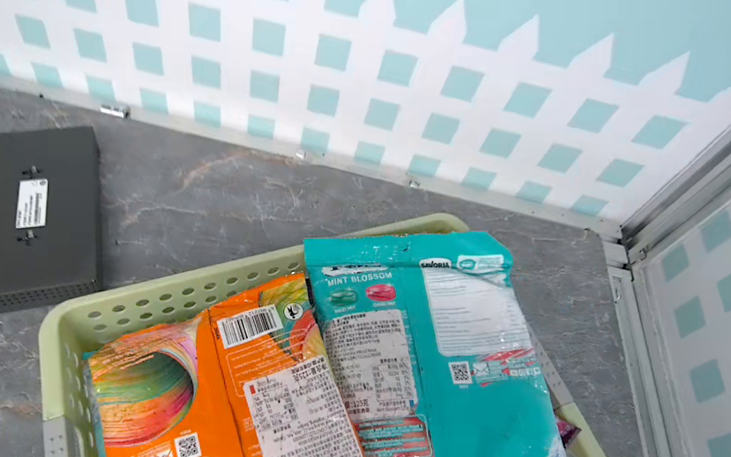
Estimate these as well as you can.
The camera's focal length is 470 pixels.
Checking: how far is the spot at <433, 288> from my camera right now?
30.9cm

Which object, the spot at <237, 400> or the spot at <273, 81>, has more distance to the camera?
the spot at <273, 81>

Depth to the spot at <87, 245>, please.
34.4cm

